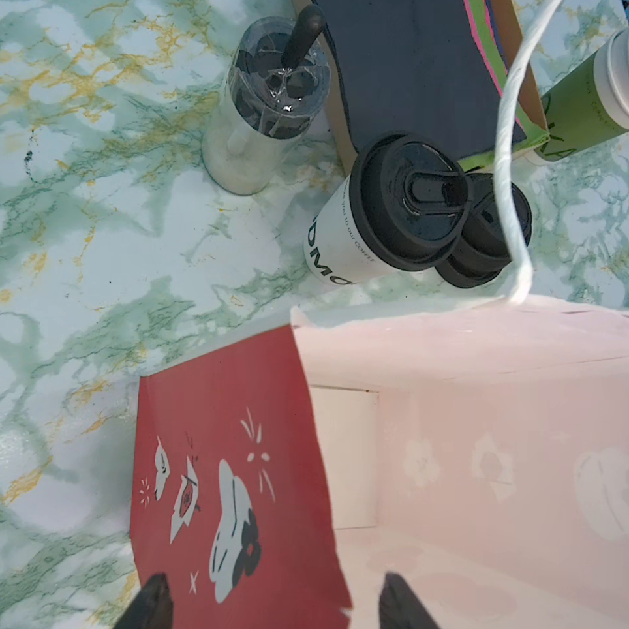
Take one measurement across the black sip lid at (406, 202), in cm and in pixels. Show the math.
Actual size ≈ 8.1 cm
Opposite edges: (362, 236), (457, 164)
Size in the image = √((457 - 362)² + (236 - 164)²) = 119 px
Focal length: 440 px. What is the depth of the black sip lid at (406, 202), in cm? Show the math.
Depth = focal length · actual size / size in the image = 440 · 8.1 / 119 = 29.9 cm
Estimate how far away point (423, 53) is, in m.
0.38
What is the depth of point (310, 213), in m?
0.39
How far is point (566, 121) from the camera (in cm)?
44.5
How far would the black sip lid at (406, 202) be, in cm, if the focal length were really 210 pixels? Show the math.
Depth = focal length · actual size / size in the image = 210 · 8.1 / 119 = 14.3 cm
